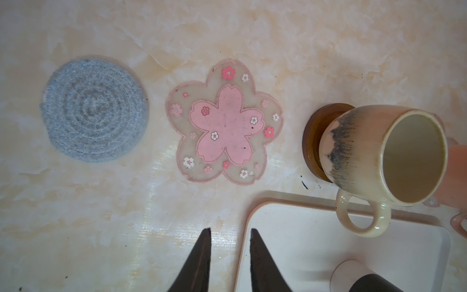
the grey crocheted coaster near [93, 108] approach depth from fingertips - 11.9 cm
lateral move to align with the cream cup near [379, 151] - right: 13.4 cm
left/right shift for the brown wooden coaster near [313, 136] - right: 11.9 cm
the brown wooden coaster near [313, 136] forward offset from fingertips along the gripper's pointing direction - 14.5 cm
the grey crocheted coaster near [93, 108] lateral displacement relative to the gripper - left: 14.9 cm
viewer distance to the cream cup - 14.5 cm
